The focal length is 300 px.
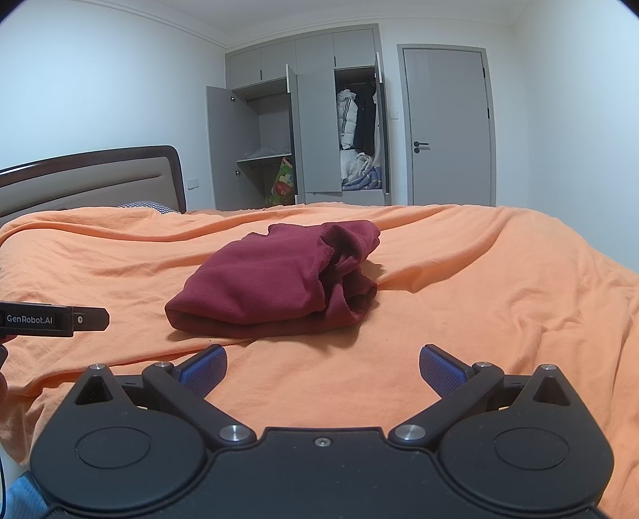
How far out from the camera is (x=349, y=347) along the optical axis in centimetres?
26.9

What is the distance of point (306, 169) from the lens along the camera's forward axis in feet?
9.914

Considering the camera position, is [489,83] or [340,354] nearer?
[340,354]

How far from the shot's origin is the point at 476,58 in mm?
2169

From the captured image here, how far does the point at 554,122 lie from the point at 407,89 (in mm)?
1464

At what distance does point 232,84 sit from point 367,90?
5.120ft

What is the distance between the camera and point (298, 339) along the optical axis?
0.918ft

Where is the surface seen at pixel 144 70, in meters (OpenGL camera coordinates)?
(-1.540, 1.751, -1.755)

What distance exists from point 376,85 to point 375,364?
2982mm

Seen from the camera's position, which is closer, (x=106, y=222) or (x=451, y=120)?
(x=106, y=222)

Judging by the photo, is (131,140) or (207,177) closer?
(131,140)

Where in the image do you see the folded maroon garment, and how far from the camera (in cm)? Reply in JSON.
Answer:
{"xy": [276, 283], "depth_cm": 29.7}

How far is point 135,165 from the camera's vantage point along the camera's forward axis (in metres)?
1.717

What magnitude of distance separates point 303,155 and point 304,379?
3061 millimetres

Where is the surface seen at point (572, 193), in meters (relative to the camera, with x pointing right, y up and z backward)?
(1.866, 0.620, -1.632)

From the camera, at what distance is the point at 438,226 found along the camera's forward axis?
69.1 cm

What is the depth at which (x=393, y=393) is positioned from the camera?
0.696ft

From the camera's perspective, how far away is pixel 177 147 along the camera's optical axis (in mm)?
2370
